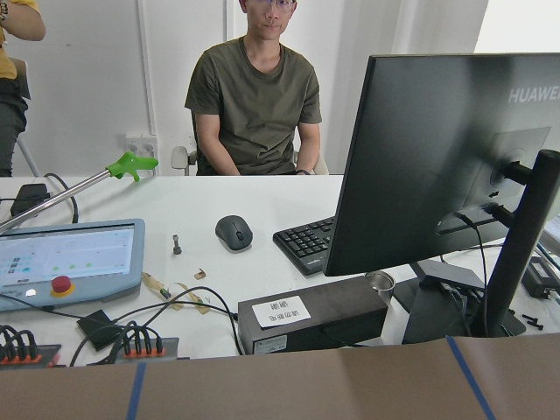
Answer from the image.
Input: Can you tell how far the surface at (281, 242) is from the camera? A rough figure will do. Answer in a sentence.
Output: In this image, the depth of the surface at (281, 242) is roughly 86 centimeters.
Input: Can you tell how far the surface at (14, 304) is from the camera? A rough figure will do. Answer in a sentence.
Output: In this image, the depth of the surface at (14, 304) is roughly 65 centimeters.
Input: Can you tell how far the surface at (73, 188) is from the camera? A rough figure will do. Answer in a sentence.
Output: In this image, the depth of the surface at (73, 188) is roughly 89 centimeters.
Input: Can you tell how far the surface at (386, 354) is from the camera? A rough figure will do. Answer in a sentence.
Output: In this image, the depth of the surface at (386, 354) is roughly 52 centimeters.
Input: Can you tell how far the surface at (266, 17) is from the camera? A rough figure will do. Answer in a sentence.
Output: In this image, the depth of the surface at (266, 17) is roughly 126 centimeters.
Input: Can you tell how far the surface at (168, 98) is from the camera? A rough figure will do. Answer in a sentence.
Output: In this image, the depth of the surface at (168, 98) is roughly 219 centimeters.
